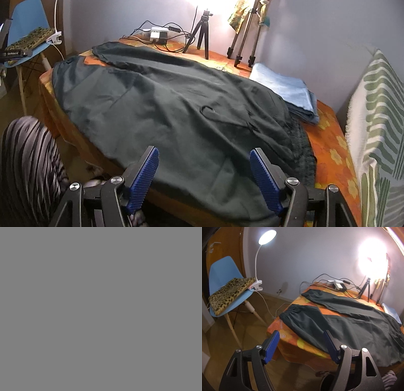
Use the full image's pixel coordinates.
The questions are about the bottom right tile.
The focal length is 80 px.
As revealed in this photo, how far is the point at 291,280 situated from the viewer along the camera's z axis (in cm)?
84.8

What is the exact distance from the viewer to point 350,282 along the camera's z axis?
56.1 centimetres

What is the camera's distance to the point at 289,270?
2.550 ft

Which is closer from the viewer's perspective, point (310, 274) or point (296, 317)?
point (296, 317)

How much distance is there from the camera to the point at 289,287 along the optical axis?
0.92m

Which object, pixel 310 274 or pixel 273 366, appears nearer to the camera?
pixel 273 366

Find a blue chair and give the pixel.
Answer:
(220, 268)

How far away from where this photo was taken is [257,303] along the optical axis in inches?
39.21

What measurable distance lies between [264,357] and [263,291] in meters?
1.33

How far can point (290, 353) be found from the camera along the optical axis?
0.29 metres

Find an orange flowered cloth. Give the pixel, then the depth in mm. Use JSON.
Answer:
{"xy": [290, 340], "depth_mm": 253}

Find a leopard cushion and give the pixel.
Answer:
(231, 293)

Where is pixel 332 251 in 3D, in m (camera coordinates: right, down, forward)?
(0.262, -0.509, 0.477)

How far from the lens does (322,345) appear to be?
0.23m

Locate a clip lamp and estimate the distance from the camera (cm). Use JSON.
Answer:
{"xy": [257, 284], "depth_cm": 43.4}

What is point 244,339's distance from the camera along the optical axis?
0.57m

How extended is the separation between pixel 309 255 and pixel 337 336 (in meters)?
0.70

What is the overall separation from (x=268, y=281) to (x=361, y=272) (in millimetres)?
1143

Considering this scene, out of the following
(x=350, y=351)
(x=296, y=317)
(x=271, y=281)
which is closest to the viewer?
(x=350, y=351)

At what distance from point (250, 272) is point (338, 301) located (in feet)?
4.97

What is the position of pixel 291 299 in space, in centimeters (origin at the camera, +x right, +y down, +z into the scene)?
(-13.3, -14.5, 101.3)
